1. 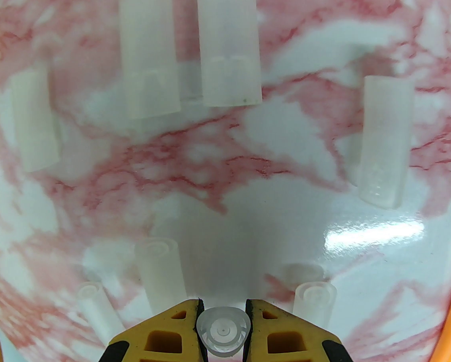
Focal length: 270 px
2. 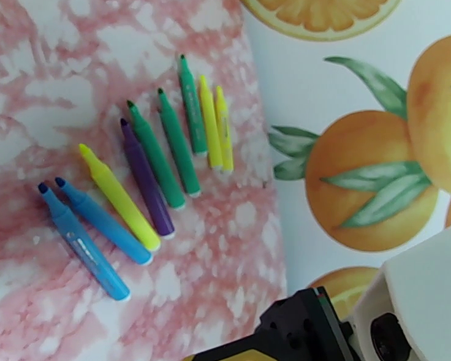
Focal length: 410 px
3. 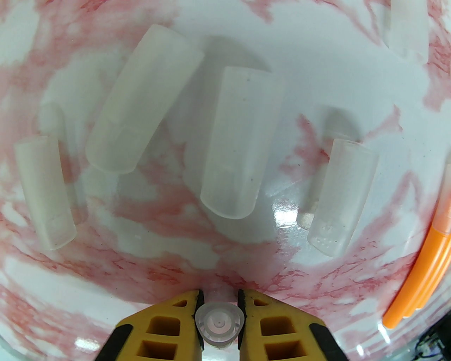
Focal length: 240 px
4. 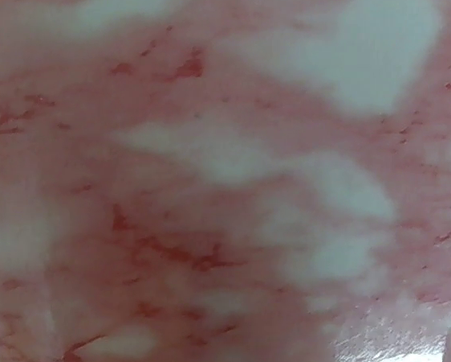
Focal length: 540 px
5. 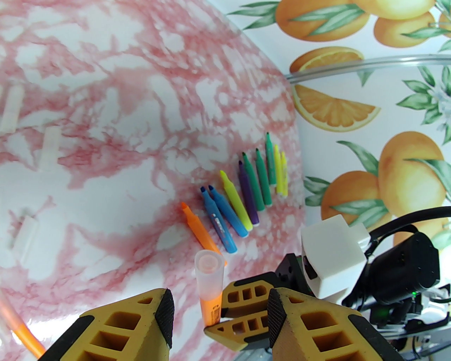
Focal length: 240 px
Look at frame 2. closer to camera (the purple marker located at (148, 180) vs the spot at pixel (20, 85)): The spot at pixel (20, 85).
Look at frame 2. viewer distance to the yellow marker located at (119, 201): 32.6 cm.
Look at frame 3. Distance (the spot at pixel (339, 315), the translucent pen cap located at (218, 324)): 9.1 cm.
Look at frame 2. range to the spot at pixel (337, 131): 76.3 cm.
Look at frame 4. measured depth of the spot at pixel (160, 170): 8.1 cm.
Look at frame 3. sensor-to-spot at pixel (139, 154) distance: 6.4 cm.
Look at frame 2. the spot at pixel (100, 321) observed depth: 30.2 cm.
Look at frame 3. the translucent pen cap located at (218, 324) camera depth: 6.6 cm.
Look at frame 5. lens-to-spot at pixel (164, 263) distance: 25.3 cm.
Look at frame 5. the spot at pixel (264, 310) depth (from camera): 18.4 cm.
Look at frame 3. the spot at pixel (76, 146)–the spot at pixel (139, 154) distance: 2.1 cm.
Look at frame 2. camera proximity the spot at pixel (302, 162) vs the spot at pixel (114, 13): The spot at pixel (114, 13).
